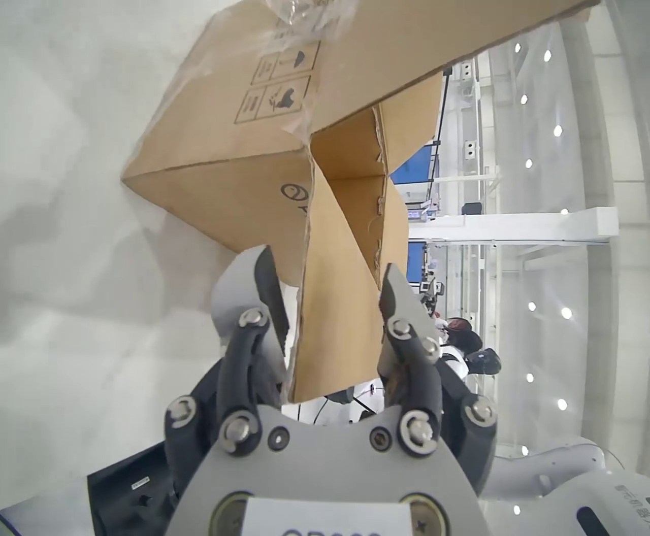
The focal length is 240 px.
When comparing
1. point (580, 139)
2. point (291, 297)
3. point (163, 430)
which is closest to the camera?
point (163, 430)

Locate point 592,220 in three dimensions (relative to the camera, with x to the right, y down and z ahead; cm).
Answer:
(556.4, -101.4, 475.1)

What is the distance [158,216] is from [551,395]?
8873 millimetres

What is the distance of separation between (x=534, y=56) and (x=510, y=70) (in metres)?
0.758

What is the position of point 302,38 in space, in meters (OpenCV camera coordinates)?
(-0.021, -0.166, 0.167)

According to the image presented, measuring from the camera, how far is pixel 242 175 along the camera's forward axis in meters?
0.150

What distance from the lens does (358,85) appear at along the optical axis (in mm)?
130

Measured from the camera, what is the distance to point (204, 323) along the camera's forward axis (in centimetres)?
26.0

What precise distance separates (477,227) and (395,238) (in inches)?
265.60

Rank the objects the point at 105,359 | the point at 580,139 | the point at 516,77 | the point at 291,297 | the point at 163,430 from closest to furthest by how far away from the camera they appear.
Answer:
1. the point at 105,359
2. the point at 163,430
3. the point at 291,297
4. the point at 580,139
5. the point at 516,77

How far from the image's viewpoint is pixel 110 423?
0.566 feet

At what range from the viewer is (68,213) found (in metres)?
0.149

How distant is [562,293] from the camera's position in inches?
227.88

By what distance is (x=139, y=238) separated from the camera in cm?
19.4

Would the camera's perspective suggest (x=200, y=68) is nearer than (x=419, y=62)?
No

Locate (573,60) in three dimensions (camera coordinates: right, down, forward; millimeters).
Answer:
(5527, -4745, 4721)

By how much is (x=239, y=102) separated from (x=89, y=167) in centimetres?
11.5

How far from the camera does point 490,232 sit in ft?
19.618

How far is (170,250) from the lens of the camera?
22.0 centimetres

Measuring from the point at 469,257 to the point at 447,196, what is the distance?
196.7 centimetres

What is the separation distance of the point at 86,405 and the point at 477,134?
864.7 centimetres

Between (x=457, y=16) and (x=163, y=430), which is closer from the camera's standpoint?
(x=457, y=16)

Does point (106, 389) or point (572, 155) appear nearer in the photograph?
point (106, 389)
